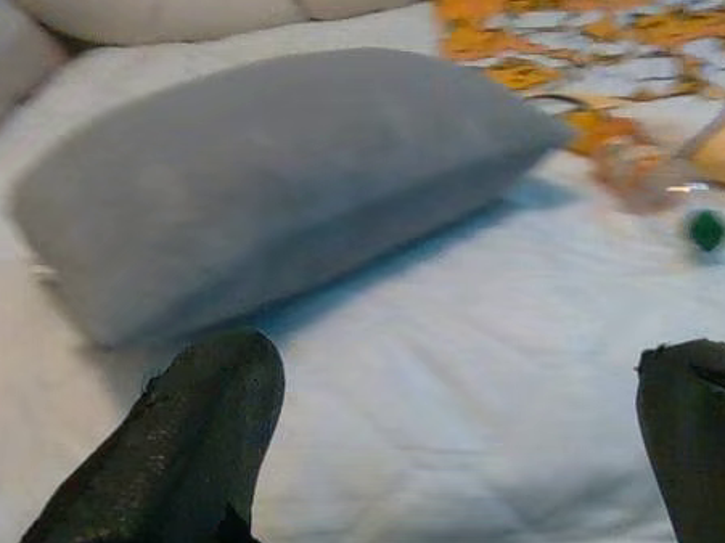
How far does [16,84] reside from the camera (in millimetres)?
976

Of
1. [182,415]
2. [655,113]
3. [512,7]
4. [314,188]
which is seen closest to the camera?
[182,415]

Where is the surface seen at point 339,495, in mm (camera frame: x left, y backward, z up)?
(13, -369, -128)

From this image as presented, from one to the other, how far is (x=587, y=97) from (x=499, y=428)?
0.442 m

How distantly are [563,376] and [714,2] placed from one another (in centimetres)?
91.3

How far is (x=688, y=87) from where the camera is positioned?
0.733m

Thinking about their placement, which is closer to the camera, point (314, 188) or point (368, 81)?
point (314, 188)

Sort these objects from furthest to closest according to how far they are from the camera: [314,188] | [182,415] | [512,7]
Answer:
[512,7] > [314,188] > [182,415]

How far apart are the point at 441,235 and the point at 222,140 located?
0.623 ft

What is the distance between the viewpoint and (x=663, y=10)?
1031 mm

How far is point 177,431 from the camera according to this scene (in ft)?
0.232

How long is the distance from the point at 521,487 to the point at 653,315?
153mm

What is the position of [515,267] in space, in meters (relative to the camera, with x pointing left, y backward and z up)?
(-0.113, -0.484, 0.002)

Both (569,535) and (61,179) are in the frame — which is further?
(61,179)

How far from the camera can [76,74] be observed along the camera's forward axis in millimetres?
1091

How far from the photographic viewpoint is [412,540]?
366 mm

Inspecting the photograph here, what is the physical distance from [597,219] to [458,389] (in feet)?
0.700

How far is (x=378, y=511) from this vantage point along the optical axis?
1.205 feet

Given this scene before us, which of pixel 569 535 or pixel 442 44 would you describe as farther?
pixel 442 44

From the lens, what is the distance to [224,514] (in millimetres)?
76

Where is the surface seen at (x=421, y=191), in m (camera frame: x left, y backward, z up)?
(-0.043, -0.475, 0.056)

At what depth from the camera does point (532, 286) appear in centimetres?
46.5

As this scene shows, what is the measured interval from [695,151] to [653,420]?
52.5cm
